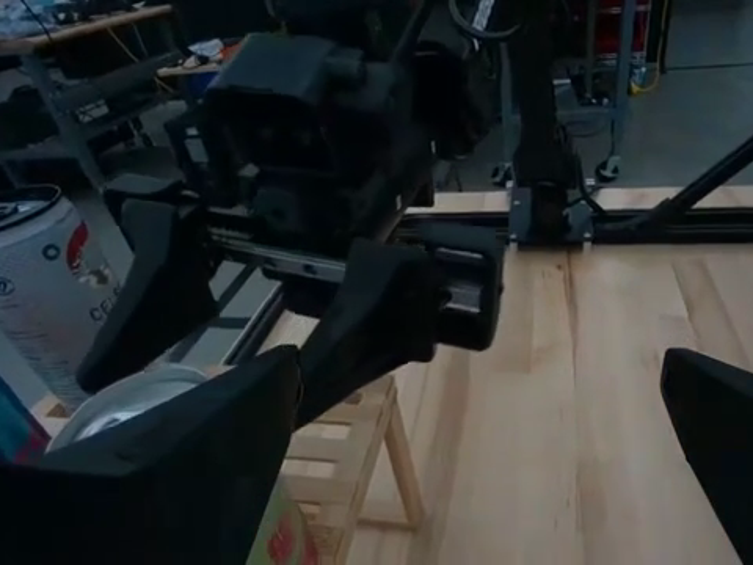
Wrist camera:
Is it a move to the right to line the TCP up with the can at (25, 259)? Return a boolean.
False
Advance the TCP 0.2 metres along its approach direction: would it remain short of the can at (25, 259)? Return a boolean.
False
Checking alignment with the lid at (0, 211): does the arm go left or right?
The answer is left.
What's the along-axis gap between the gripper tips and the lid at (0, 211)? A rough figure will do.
Approx. 14 centimetres.
